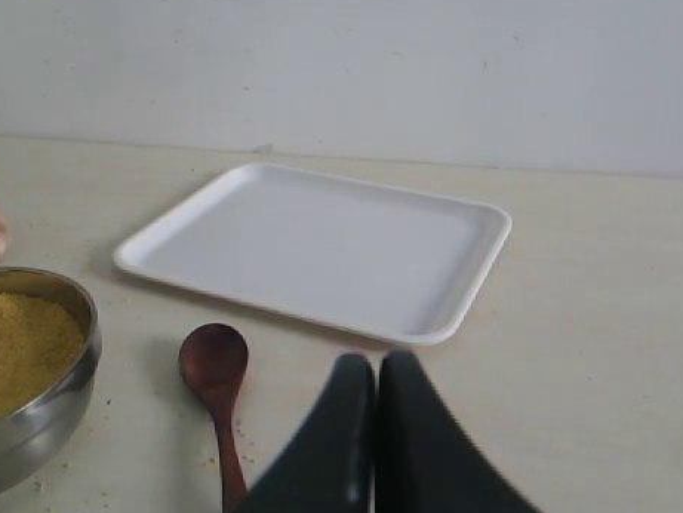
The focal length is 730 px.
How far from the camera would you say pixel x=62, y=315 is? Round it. Roughly 41 cm.
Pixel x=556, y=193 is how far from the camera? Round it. 62 cm from the camera.
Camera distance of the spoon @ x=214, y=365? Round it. The depth is 43 cm.
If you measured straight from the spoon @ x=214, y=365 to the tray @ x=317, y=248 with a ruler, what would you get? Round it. I get 15 cm.
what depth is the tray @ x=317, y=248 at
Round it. 55 cm, roughly.
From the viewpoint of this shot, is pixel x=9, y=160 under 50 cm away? No
